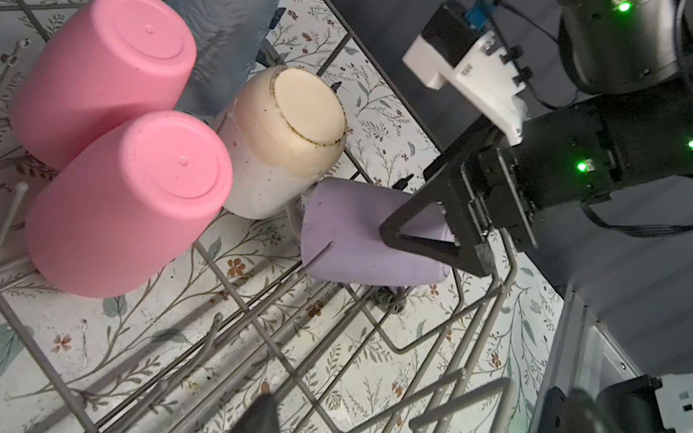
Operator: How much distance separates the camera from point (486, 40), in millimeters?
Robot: Its depth is about 273 millimeters.
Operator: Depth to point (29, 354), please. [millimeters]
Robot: 317 millimeters from the camera.
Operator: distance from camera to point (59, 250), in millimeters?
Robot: Point (59, 250) sits about 283 millimeters away.
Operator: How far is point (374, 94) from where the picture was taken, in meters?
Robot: Roughly 0.681 meters from the viewpoint.
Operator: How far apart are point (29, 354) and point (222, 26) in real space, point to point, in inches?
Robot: I'd say 9.0 inches.
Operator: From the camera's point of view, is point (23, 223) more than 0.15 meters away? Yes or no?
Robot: yes
